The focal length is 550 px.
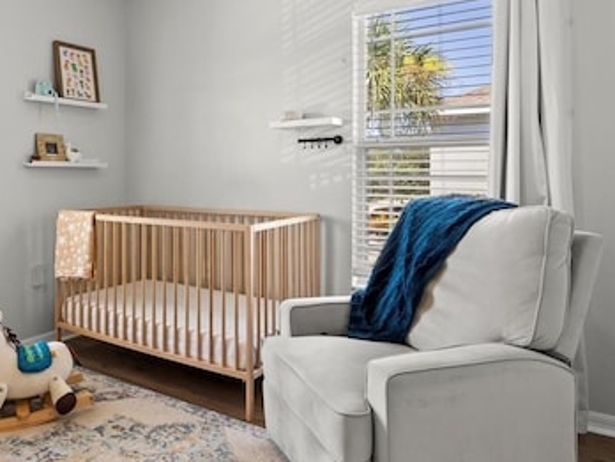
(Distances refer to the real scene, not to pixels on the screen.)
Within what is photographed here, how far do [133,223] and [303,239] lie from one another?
2.98ft

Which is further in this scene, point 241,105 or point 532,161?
point 241,105

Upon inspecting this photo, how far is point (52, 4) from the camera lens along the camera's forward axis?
10.2 feet

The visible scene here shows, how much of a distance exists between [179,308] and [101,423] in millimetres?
707

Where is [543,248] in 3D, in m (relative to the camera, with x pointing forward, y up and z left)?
(1.83, -0.04, -0.71)

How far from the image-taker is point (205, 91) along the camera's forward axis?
3410 mm

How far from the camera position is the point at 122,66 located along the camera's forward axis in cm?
369

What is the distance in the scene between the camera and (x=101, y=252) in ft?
9.63

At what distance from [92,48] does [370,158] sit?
1.99 metres

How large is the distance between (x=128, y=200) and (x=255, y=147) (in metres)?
1.14

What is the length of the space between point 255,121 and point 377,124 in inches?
29.3

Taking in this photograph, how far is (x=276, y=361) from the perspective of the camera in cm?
206

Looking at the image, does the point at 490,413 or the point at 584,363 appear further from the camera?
the point at 584,363

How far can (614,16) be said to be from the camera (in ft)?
7.91

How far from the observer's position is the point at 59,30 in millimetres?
3183

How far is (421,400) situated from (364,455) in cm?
21

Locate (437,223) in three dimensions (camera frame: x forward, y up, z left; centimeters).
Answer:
(213, 3, -46)

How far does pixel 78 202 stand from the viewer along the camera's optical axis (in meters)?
3.44

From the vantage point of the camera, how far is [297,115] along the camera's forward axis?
9.81 ft

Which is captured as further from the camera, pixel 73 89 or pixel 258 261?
pixel 73 89

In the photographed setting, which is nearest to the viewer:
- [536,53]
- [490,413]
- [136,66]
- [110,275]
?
[490,413]

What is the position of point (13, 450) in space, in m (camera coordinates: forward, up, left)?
(2.05, -0.84, 1.14)

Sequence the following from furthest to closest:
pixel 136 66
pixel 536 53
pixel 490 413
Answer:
pixel 136 66 → pixel 536 53 → pixel 490 413
